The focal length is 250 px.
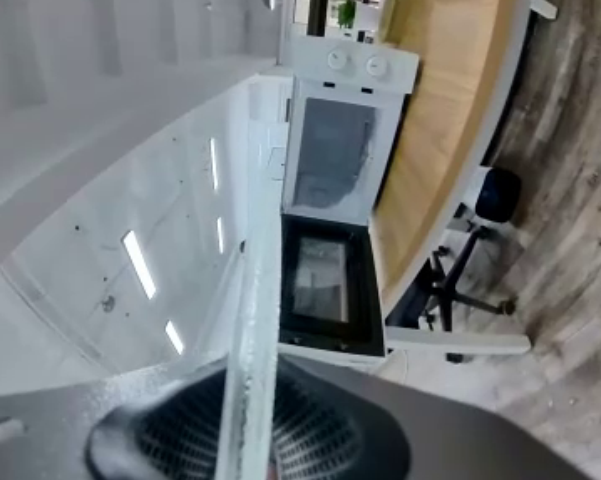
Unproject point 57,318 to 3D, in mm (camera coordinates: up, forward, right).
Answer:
(-947, 1993, -2672)

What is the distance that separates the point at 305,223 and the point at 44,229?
290.5 cm

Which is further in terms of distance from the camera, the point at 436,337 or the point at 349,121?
the point at 436,337

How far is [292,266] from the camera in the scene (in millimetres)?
542

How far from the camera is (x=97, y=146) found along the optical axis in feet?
3.879

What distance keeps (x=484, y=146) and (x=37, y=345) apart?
3.532 metres

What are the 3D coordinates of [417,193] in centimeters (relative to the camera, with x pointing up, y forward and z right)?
(8.2, 44.3, 21.3)

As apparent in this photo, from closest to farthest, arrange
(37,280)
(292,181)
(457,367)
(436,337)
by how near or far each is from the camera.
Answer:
(292,181), (436,337), (457,367), (37,280)

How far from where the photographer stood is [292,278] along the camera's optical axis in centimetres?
52.0

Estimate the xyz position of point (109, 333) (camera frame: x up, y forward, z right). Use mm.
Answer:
(-1450, 2973, -2761)

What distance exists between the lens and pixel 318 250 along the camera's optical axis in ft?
1.960

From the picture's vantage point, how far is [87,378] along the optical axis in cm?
245.7

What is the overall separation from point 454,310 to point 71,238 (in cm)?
362.5

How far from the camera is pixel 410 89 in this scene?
44.1cm

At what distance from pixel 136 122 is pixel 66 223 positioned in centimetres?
168.6

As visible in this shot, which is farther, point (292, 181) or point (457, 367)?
point (457, 367)

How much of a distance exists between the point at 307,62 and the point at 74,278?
3.418 meters

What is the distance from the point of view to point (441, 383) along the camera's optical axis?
128.6 cm

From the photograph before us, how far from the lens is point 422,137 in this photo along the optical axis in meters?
0.432

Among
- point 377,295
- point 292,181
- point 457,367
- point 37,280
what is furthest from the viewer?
point 37,280

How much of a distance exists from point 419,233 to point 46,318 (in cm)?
330.3

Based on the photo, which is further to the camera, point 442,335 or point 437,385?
point 437,385

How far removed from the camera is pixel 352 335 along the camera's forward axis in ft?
1.459
